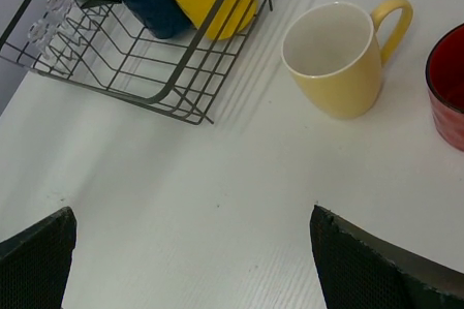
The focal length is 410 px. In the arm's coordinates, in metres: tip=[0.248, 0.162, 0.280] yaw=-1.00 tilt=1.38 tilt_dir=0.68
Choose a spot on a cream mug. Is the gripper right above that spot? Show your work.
Cream mug: pixel (339, 54)
Going straight down, the gripper lands at: (342, 305)
Gap right in the image ~ 0.047 m
Gap up in the image ~ 0.228 m
Image right, in the arm's axes = (cos(yaw), sin(yaw)) = (cos(-1.00), sin(-1.00)) = (0.540, -0.841)
Image up, in the arm's axes = (-sin(yaw), cos(yaw)) = (0.841, 0.540)
Move = gap right * image right + gap up * image up = 0.047 * (0.540, -0.841) + 0.228 * (0.841, 0.540) = (0.217, 0.084) m
Target = tip + move = (0.248, 0.162) + (0.217, 0.084) = (0.465, 0.246) m
Length of the move = sqrt(0.217**2 + 0.084**2) = 0.233 m
Lined up (within 0.02 m)? 0.233 >= 0.02, so no
